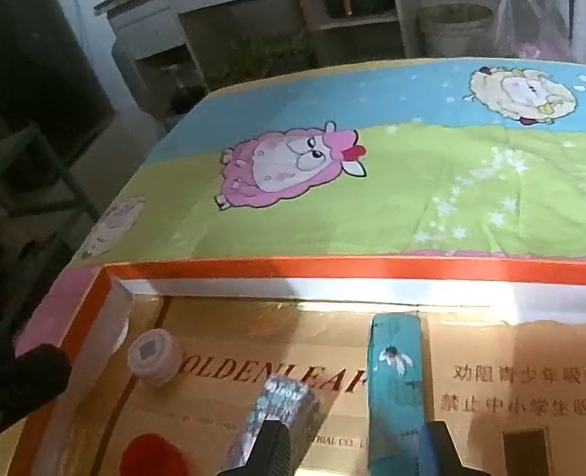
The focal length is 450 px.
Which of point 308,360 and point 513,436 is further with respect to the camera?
point 308,360

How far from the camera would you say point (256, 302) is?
23.6cm

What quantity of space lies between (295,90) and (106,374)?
1.037 ft

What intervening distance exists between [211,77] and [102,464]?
1.78 m

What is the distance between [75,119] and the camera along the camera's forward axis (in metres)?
2.49

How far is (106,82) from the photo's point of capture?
2.55m

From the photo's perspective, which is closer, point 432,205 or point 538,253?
point 538,253

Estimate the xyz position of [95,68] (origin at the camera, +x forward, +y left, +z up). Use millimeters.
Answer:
(2490, 1254, 1098)

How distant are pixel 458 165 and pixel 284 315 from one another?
0.479 feet

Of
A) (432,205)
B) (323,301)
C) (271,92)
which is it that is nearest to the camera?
(323,301)

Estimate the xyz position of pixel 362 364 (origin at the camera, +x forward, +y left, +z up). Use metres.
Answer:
(0.189, -0.030, -0.055)

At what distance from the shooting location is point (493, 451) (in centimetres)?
14.1

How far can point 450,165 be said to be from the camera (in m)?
0.27

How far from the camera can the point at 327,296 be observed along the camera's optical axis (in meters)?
0.22

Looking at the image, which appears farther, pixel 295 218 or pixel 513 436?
pixel 295 218

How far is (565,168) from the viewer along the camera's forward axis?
244mm

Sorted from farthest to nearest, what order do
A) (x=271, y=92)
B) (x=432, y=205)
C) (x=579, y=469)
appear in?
(x=271, y=92) > (x=432, y=205) > (x=579, y=469)

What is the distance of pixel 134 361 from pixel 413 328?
0.473 ft

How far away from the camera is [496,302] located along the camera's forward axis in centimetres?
18.0

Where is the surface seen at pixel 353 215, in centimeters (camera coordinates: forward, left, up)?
(26.7, -3.6, 1.4)

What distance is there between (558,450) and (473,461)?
0.110ft

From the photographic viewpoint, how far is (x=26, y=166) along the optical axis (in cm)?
215.2

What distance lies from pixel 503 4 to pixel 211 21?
1.17m
